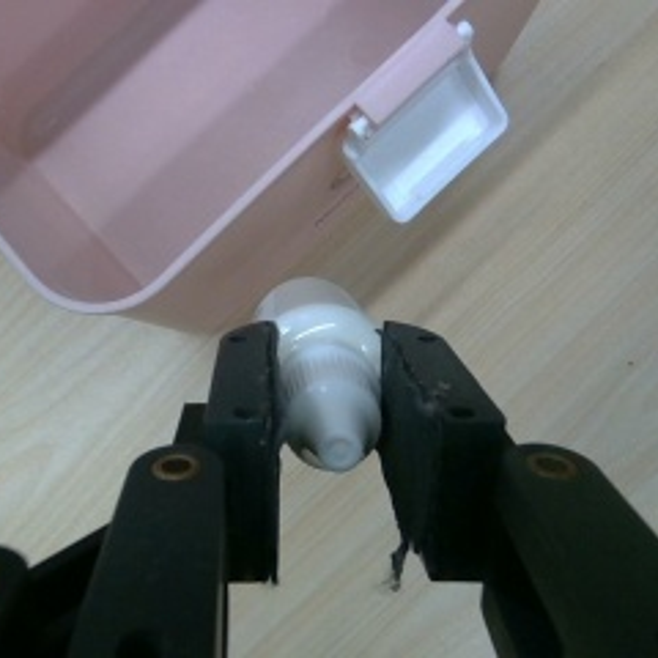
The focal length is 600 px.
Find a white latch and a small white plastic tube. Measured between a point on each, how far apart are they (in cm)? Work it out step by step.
White latch: at (409, 152), depth: about 17.1 cm
Small white plastic tube: at (330, 338), depth: about 10.1 cm
Offset in the image plane: about 6.0 cm
Depth offset = 17.1 - 10.1 = 7.0 cm
Total distance = sqrt(offset in the image plane^2 + depth offset^2) = sqrt(6.0^2 + 7.0^2) = 9.2 cm
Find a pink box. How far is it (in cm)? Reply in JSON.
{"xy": [127, 124], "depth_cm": 28.8}
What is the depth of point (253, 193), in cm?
15.2
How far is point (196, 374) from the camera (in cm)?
28.0
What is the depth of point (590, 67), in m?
0.276
